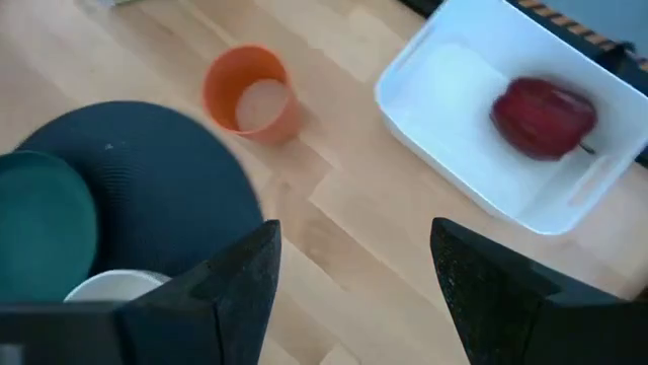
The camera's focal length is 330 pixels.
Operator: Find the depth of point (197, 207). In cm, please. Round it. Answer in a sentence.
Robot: From where the picture was taken, point (197, 207) is about 38 cm away.
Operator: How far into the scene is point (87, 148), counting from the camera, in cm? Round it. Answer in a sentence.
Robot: Relative to the camera, point (87, 148) sits at a depth of 41 cm.
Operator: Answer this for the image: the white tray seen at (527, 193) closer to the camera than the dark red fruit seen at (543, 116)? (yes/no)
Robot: no
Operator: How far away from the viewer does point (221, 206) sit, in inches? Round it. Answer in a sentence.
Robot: Looking through the camera, point (221, 206) is about 15 in away.
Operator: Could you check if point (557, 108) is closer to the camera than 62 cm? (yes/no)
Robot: yes
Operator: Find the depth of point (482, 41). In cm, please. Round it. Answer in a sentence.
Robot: The range from the camera to point (482, 41) is 33 cm.
